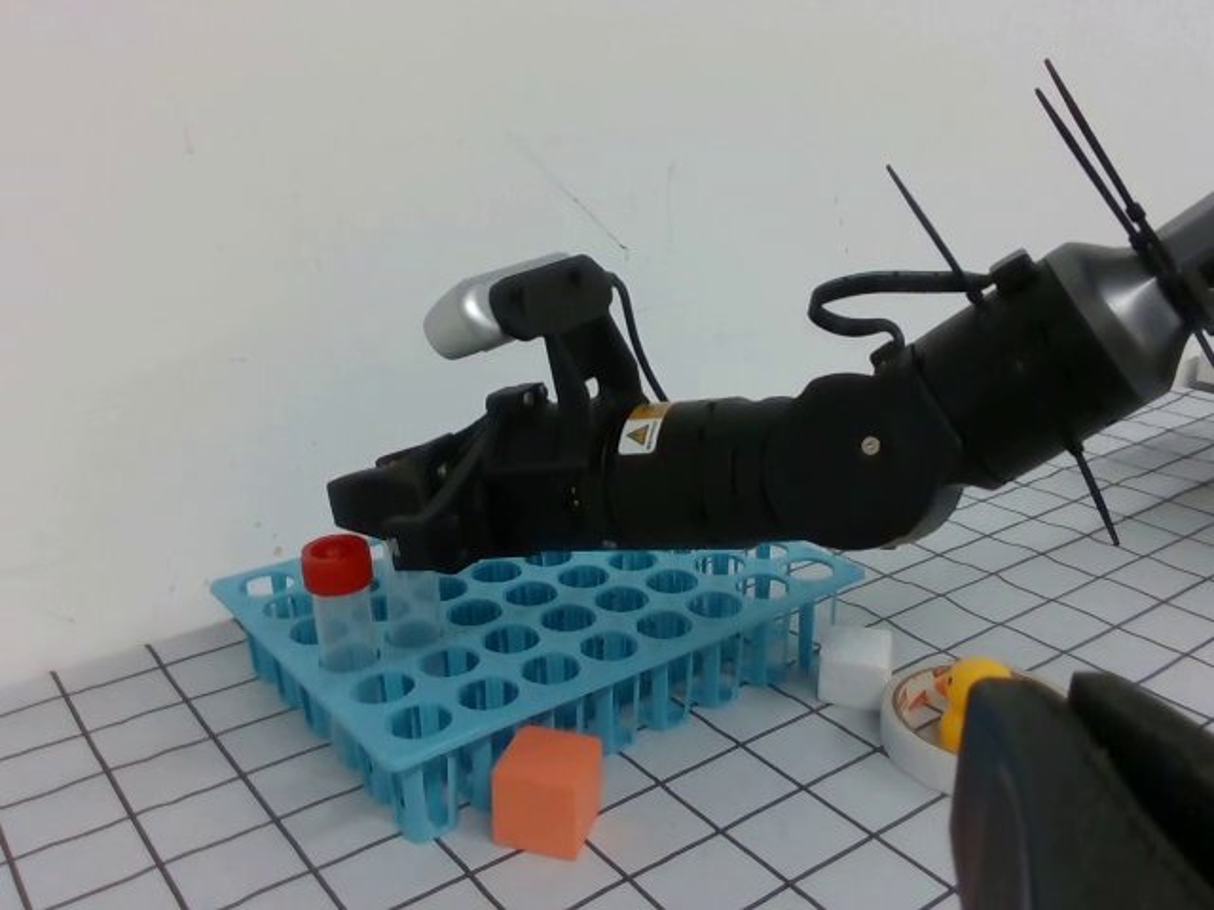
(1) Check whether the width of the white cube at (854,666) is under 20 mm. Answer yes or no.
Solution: no
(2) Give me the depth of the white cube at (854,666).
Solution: 586 mm
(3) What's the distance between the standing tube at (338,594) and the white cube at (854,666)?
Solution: 260 mm
